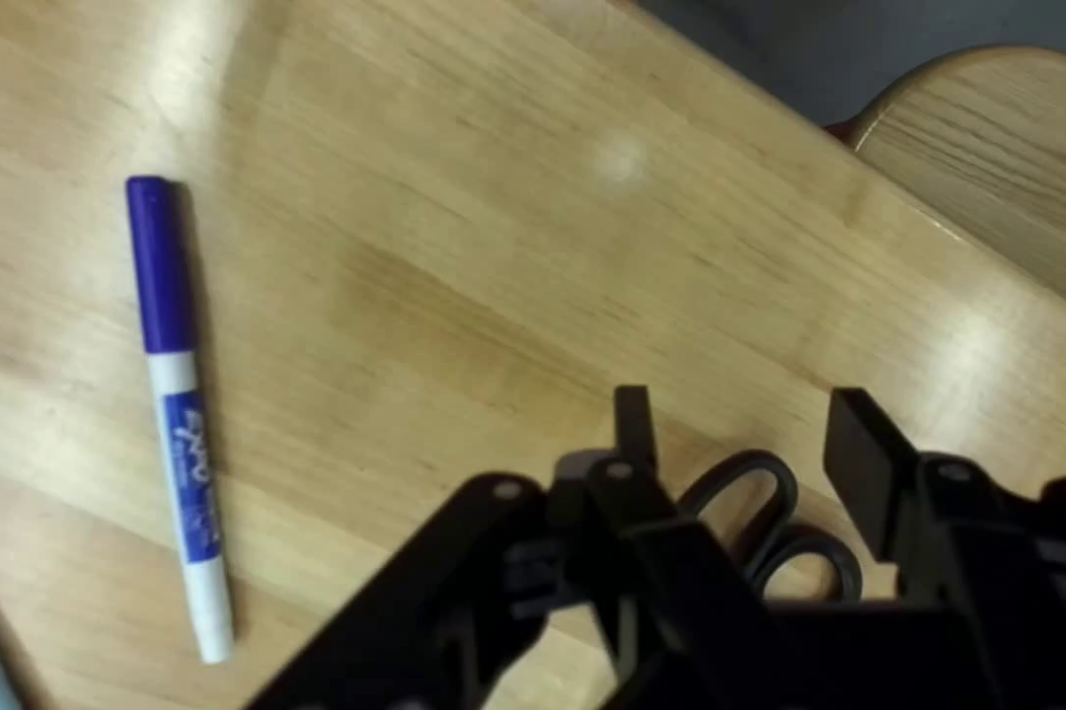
- distance from camera to the blue cap: 192 millimetres
- est. length of the blue cap: 46 millimetres
